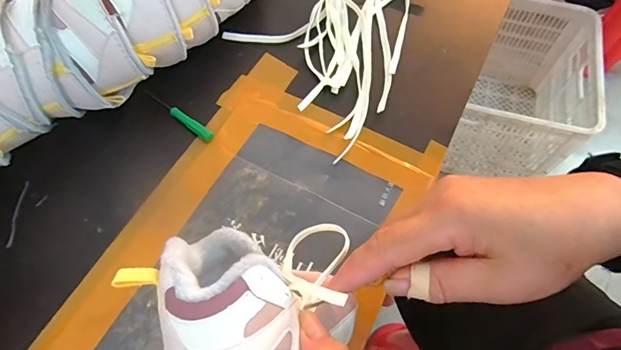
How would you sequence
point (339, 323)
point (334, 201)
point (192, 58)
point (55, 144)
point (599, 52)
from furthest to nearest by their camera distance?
point (599, 52)
point (192, 58)
point (55, 144)
point (334, 201)
point (339, 323)

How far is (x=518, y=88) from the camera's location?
130.4 cm

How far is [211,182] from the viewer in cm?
33.1

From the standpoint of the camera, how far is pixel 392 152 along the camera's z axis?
344mm

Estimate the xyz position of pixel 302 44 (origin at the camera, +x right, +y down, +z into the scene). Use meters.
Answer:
(-0.008, -0.132, 0.392)

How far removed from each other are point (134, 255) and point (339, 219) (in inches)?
6.37

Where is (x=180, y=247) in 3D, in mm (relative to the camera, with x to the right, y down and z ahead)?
(-74, 41, 222)

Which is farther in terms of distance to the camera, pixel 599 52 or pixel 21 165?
pixel 599 52

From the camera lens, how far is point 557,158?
0.977 meters

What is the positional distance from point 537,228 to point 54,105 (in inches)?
14.05

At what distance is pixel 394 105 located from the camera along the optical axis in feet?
1.192

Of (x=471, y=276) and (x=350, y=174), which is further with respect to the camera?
(x=350, y=174)

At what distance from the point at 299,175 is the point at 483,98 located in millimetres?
1148

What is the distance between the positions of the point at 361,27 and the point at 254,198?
21.5 cm

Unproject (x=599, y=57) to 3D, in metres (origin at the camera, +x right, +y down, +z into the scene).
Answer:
(0.698, -0.282, 0.939)

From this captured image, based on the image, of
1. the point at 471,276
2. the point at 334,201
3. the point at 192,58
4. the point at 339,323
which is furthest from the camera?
the point at 192,58

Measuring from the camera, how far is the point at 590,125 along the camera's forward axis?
2.849 ft

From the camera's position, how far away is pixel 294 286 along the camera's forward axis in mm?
258

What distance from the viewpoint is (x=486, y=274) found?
201 mm

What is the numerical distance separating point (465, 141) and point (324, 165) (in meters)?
0.962

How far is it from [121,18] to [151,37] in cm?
2.6

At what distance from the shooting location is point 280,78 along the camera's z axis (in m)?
0.382
